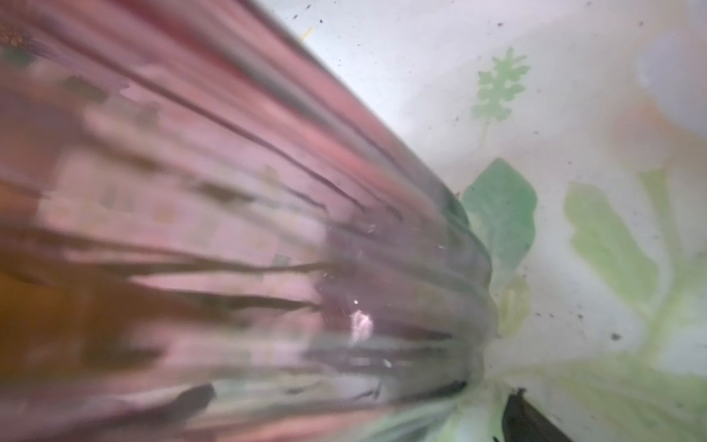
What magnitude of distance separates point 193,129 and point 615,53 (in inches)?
6.33

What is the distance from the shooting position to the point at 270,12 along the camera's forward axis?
236 millimetres

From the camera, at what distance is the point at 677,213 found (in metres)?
0.106

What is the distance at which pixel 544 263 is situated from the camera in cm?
11.9

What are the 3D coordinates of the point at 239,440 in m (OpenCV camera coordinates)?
(-0.022, 0.039, 0.055)

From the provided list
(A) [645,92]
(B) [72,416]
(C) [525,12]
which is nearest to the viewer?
(B) [72,416]

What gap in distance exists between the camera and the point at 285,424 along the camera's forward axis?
0.060m

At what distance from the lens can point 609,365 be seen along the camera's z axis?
0.338ft

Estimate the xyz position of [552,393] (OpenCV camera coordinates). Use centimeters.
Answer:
(7.2, 5.8, 10.7)

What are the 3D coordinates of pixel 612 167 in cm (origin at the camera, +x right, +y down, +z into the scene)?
(9.9, -1.9, 11.8)

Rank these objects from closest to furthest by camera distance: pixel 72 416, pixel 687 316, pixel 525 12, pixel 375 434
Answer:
pixel 72 416
pixel 375 434
pixel 687 316
pixel 525 12

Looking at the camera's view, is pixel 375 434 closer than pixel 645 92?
Yes

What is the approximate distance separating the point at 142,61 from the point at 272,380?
68 millimetres

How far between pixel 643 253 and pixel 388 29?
16.1cm

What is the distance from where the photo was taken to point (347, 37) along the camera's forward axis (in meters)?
0.196

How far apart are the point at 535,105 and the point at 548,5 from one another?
0.156 feet

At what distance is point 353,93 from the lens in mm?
183

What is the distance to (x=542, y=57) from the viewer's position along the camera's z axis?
14.0 centimetres

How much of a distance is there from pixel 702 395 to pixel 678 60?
111 millimetres

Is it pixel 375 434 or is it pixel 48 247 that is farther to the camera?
pixel 375 434

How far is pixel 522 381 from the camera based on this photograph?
11.2 cm

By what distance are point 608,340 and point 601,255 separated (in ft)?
0.092
